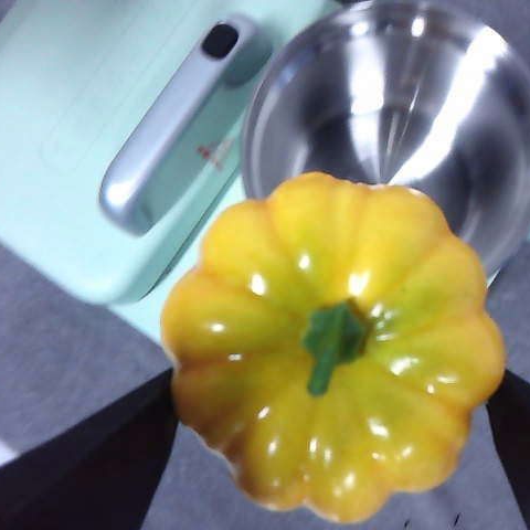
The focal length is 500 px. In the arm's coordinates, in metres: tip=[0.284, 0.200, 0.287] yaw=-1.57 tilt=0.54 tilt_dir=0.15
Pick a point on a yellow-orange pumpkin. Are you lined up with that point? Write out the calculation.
Yellow-orange pumpkin: at (335, 341)
Going straight down, the gripper lands at: (336, 382)
Offset right in the picture ≈ 0.002 m
Offset up in the picture ≈ 0.010 m
Picture right, in the arm's axes = (cos(yaw), sin(yaw)) = (cos(-1.57), sin(-1.57)) = (0.001, -1.000)
Picture up, in the arm's axes = (-sin(yaw), cos(yaw)) = (1.000, 0.001)
Move = offset right × picture right + offset up × picture up = 0.002 × (0.001, -1.000) + 0.010 × (1.000, 0.001) = (0.010, -0.002) m
Goal = tip + move = (0.284, 0.200) + (0.010, -0.002) = (0.294, 0.198) m
Length of the move = √(0.010² + (-0.002)²) = 0.010 m
Lined up (within 0.02 m)? 0.010 < 0.02, so yes
